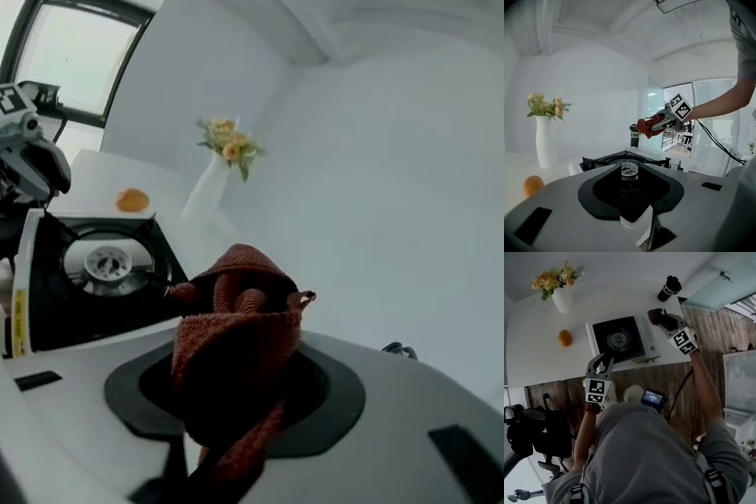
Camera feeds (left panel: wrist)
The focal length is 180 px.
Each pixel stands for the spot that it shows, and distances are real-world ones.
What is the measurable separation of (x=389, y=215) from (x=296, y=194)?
0.520 metres

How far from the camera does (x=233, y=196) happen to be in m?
1.425

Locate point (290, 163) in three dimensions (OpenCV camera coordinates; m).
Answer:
(0.257, -0.566, 1.067)

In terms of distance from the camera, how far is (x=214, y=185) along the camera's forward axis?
0.503 meters

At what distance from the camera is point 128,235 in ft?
0.861

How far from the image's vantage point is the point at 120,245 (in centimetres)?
24.5

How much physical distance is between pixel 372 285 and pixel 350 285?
10.4cm

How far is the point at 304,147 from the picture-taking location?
993 millimetres

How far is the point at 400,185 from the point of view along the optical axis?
651 millimetres

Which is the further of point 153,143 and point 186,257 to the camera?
point 153,143

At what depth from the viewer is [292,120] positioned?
3.470ft

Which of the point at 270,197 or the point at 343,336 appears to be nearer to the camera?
the point at 343,336

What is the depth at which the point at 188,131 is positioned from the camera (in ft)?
3.574

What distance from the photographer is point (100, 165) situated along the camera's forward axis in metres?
0.491

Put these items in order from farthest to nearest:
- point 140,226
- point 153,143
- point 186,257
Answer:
point 153,143 → point 186,257 → point 140,226

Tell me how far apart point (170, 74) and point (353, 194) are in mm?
1317

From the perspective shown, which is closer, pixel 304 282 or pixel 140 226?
pixel 140 226

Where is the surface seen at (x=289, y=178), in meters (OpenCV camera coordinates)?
(0.243, -0.458, 1.071)

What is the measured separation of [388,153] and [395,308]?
69.7cm

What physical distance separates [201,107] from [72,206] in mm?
1168

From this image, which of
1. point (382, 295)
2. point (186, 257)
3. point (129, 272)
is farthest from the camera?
point (382, 295)

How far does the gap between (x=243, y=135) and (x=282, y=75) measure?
1358 millimetres

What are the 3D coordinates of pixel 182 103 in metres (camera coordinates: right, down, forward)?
(-0.461, -1.008, 0.931)
